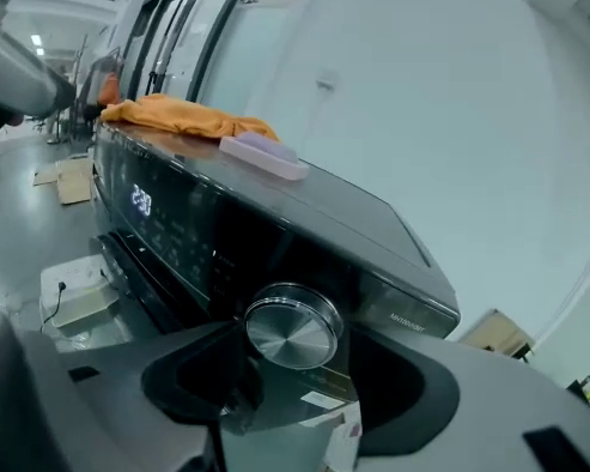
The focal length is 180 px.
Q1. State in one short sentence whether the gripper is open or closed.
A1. The gripper is open, with its two jaws apart.

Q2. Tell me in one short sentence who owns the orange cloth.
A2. The photo can't show who owns the orange cloth.

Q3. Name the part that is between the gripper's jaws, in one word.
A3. Dial

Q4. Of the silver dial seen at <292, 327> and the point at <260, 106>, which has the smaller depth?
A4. the silver dial seen at <292, 327>

